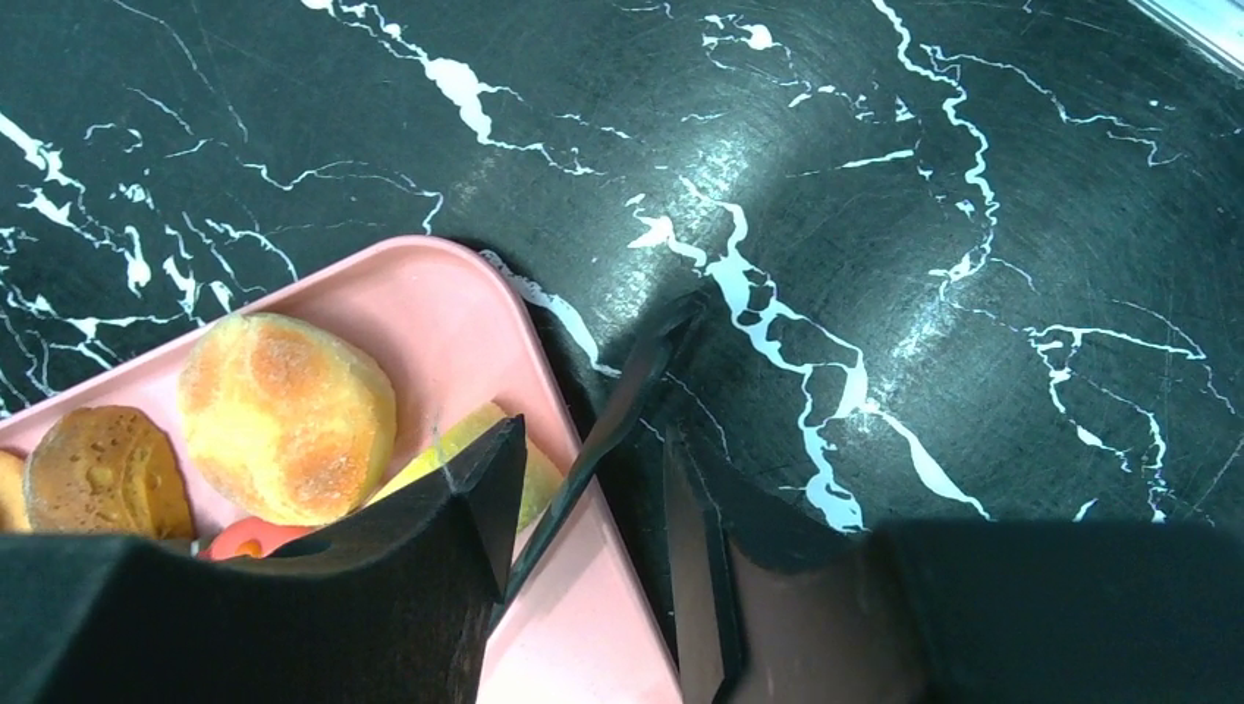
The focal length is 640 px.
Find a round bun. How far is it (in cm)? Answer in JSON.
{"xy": [288, 418], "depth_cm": 17.5}
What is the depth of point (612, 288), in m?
0.187
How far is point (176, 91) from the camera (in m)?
0.204
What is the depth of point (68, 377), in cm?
23.8
